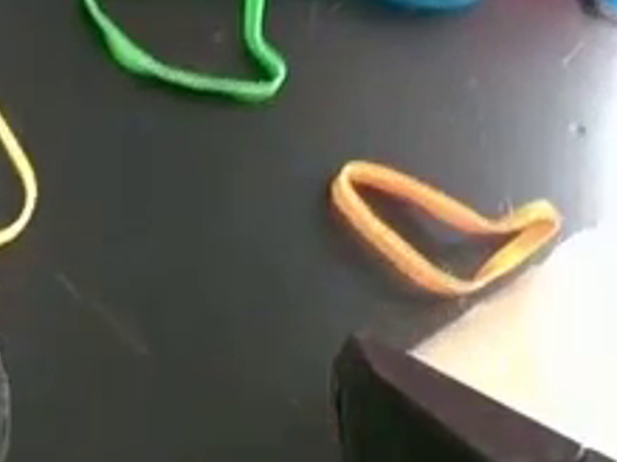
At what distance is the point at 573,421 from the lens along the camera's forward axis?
0.19 m

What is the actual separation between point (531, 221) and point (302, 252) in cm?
7.6

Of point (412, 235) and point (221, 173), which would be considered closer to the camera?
point (221, 173)

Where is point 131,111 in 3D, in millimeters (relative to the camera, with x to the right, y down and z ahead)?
(-53, -36, 267)

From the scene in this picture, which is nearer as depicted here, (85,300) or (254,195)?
(85,300)

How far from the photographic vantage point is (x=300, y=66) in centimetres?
30.0

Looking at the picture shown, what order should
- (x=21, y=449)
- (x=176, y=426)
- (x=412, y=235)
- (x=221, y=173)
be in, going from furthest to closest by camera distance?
1. (x=412, y=235)
2. (x=221, y=173)
3. (x=176, y=426)
4. (x=21, y=449)

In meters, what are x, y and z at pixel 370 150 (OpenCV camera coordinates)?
(0.018, -0.025, 0.300)

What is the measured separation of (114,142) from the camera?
26.1 cm

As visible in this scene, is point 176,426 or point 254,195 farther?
point 254,195

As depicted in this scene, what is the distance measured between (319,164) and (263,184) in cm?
2.1

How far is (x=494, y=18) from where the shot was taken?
0.34 meters

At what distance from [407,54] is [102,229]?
0.415 feet

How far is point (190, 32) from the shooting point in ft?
0.94

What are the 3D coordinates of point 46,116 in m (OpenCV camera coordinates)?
(-0.075, -0.033, 0.255)

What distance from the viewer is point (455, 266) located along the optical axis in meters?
0.30

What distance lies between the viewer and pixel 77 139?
0.841 feet

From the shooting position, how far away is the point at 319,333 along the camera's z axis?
0.885ft

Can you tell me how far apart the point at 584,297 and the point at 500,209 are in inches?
4.19

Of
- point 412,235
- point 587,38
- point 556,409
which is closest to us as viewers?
point 556,409

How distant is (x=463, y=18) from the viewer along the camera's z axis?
33.7 centimetres

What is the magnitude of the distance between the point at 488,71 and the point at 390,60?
38mm

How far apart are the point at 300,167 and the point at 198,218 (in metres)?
0.04
